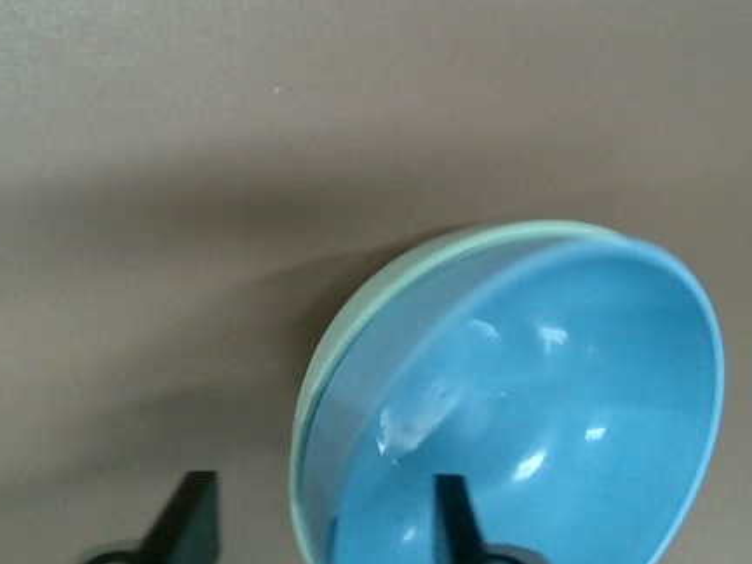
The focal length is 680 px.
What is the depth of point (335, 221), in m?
0.215
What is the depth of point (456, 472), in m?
0.231
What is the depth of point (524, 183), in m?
0.231
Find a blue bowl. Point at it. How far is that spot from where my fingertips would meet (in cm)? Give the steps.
Where the fingertips would meet: pixel (325, 509), depth: about 16.4 cm
Blue bowl: pixel (542, 368), depth: about 22.3 cm
Ahead = object depth - fingertip depth = 22.3 - 16.4 = 5.9 cm
Right of the fingertips: about 6.8 cm
Down from the fingertips: about -2.5 cm
Straight-line distance = sqrt(ahead^2 + right^2 + down^2) = sqrt(5.9^2 + 6.8^2 + (-2.5)^2) = 9.3 cm
